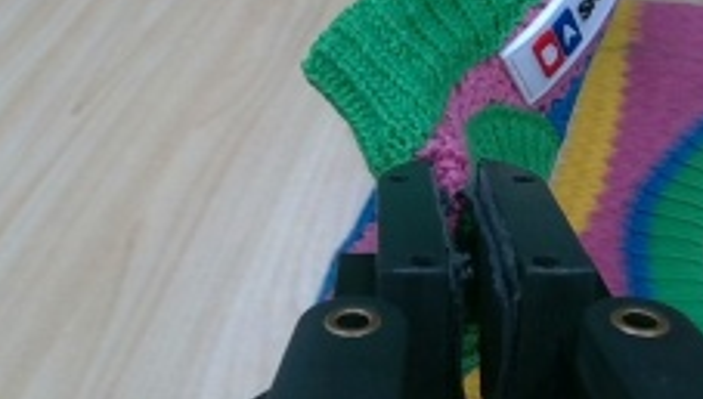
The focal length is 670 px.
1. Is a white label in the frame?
Yep.
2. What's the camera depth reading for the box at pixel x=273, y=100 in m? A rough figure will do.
I can't find the box in this picture.
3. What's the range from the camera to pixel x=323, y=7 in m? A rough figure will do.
I'd say 0.28 m.
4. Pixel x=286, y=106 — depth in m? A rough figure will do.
Somewhere near 0.25 m.
